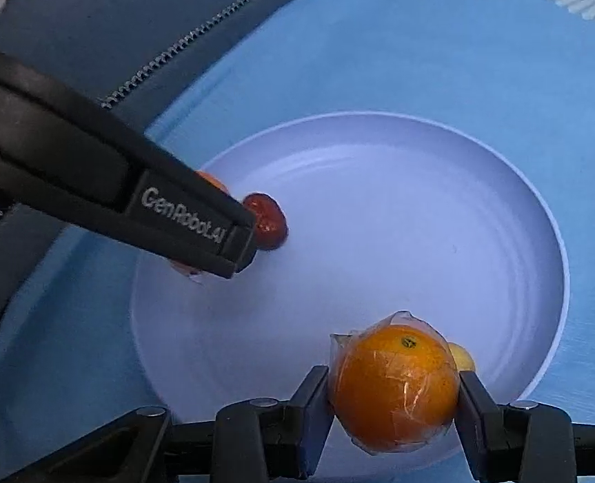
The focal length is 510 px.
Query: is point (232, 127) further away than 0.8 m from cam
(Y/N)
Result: N.
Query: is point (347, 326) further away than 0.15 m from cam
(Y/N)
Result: Y.
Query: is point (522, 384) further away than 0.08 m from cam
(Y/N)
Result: Y.
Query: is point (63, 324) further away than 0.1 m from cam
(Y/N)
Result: Y.
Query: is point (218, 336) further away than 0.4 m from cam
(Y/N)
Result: N.
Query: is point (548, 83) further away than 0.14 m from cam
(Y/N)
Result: Y.
